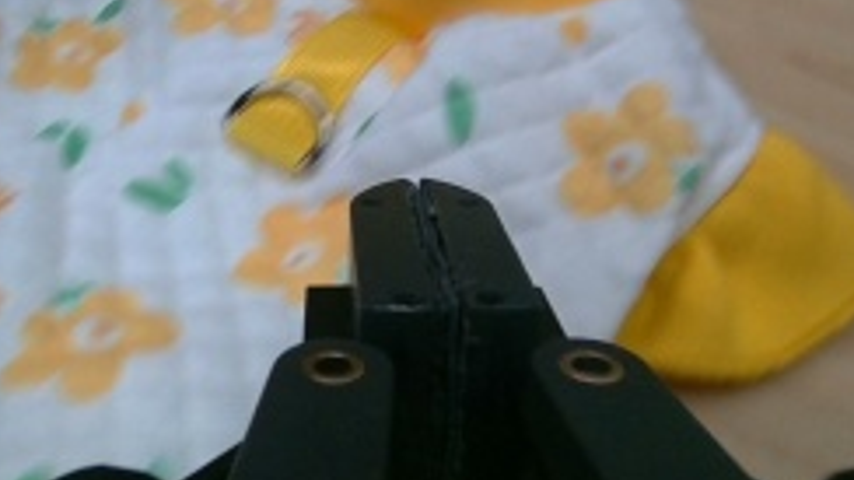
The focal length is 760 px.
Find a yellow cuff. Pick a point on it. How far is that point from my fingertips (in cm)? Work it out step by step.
Where the fingertips would meet: pixel (408, 240), depth ≈ 11.2 cm
Yellow cuff: pixel (775, 271), depth ≈ 14.4 cm
Forward = object depth − fingertip depth = 14.4 − 11.2 = 3.2 cm
Right of the fingertips ≈ 7.2 cm
Down from the fingertips ≈ 0.8 cm
Distance = √(forward² + right² + down²) = √(3.2² + 7.2² + 0.8²) = 7.9 cm
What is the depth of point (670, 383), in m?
0.137
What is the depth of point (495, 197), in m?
0.143
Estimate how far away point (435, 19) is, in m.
0.181
